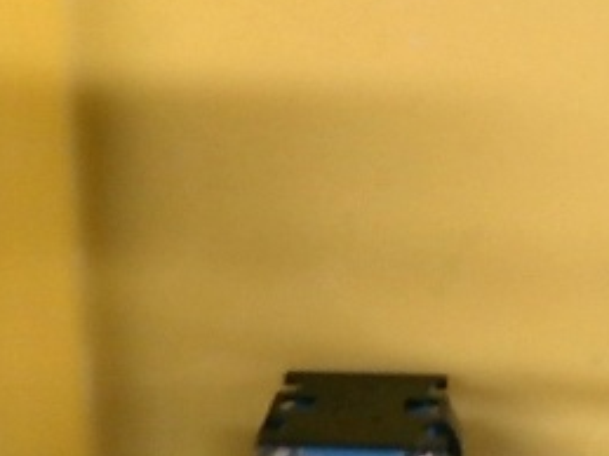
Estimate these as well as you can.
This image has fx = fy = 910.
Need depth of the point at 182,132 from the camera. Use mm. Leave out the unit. 170
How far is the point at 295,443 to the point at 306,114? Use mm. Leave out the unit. 58
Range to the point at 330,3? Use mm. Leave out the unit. 159
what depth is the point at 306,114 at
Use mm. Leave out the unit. 166
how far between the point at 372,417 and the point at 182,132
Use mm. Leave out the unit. 63
